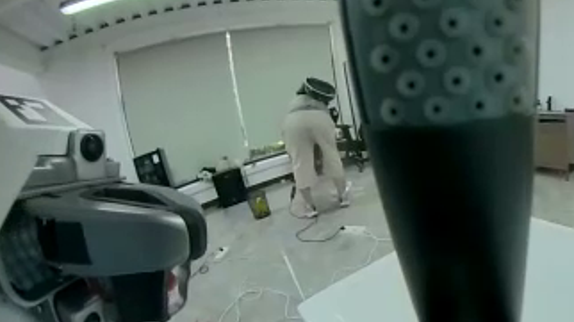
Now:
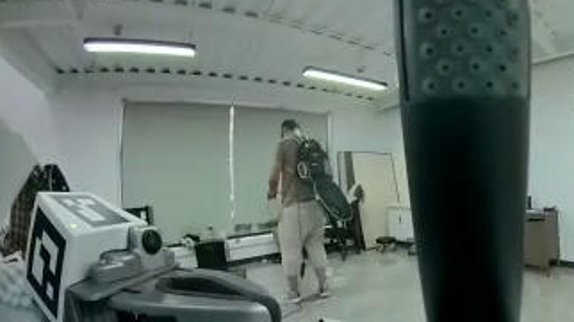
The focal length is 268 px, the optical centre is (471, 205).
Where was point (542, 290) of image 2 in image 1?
[561, 194]
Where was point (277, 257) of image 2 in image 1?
[293, 175]
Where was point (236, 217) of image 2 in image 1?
[249, 144]
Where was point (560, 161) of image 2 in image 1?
out of view
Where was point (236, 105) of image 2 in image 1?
[231, 30]
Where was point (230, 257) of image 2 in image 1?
[249, 182]
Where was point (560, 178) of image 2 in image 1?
out of view
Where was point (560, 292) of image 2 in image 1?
out of view
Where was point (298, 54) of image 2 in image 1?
out of view
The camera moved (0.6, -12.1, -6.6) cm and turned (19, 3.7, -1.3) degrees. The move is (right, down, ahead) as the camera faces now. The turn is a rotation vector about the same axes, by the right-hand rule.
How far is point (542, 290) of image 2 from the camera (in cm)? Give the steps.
Match in image 1: (561, 194)
Lens distortion: small
Without the rotation = (561, 194) rotated by (-19, -3.7, 1.3) degrees = (545, 286)
Parallax in y = 286 - 290 = -4 px, too small to triangulate
Depth ~ 300.7 cm
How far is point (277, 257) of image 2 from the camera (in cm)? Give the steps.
Match in image 1: (293, 175)
Lens distortion: too large to triangulate
Depth ~ 420.8 cm
